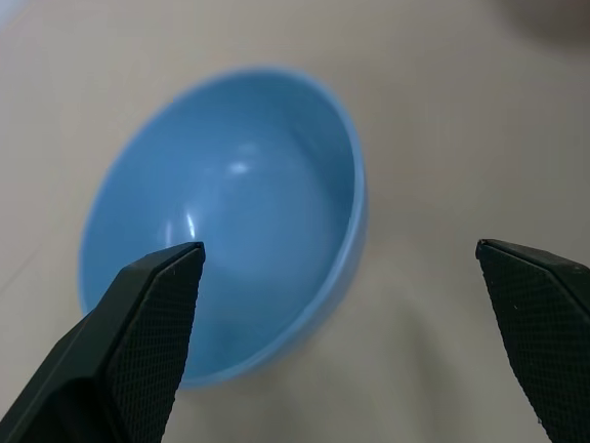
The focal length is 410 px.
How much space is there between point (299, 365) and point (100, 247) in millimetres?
111

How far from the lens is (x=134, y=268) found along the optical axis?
0.257 feet

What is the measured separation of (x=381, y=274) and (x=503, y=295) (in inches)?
2.86

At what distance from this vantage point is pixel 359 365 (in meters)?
0.154

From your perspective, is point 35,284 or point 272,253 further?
point 35,284

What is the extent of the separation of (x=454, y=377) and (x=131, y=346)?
11.3 cm

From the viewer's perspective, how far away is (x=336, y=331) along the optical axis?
16.2 centimetres

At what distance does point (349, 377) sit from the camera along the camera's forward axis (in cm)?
15.4

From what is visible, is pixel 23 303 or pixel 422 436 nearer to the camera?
pixel 422 436

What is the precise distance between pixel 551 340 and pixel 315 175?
0.432 ft

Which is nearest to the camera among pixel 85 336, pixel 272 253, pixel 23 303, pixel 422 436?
pixel 85 336

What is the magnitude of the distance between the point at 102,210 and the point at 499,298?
0.179 metres

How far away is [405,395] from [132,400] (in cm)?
10.8

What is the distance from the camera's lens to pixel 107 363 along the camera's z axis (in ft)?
0.194

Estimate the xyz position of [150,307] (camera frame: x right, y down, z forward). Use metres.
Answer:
(-0.025, 0.015, 0.071)

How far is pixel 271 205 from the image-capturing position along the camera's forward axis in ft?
0.660

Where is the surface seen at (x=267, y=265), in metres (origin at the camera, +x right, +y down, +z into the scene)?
(-0.013, 0.021, 0.191)

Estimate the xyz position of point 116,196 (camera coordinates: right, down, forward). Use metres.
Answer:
(-0.089, -0.013, 0.203)

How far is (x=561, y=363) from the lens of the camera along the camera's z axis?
70 mm

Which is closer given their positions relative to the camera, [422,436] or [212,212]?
[422,436]

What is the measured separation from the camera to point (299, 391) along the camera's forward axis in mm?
160

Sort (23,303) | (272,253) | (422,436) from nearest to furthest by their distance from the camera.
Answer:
(422,436)
(272,253)
(23,303)

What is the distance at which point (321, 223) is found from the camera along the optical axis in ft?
0.604
